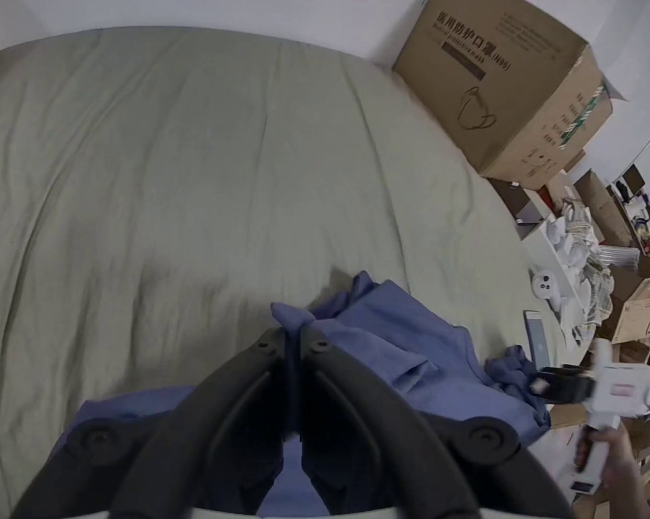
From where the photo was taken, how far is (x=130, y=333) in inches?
8.22

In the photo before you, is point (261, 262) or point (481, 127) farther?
point (481, 127)

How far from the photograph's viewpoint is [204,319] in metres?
0.25

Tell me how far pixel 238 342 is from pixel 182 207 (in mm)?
170

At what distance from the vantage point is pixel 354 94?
0.60 m

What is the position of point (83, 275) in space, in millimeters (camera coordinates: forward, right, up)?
(205, -245, -28)

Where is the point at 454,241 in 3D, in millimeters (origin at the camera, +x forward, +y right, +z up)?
(462, 235, 26)

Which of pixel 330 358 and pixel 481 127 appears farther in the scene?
pixel 481 127

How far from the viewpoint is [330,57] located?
69.4 cm

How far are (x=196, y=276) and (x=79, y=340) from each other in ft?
0.47

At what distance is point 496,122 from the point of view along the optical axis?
58.6cm

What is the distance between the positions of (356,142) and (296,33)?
0.56m

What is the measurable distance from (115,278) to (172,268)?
63mm

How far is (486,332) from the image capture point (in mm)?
396

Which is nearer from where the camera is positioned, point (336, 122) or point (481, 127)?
point (336, 122)

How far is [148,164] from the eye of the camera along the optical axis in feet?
0.95

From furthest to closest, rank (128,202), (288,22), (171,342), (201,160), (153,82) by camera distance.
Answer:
(288,22)
(153,82)
(201,160)
(128,202)
(171,342)

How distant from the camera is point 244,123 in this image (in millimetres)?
394

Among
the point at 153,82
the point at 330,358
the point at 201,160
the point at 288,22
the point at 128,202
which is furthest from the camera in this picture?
the point at 288,22

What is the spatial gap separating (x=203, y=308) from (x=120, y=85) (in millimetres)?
449

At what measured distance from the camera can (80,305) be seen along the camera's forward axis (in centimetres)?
19.4

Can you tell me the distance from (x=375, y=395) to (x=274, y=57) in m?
0.76

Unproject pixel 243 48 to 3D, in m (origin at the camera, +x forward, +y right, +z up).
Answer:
(0.536, -0.199, 0.545)
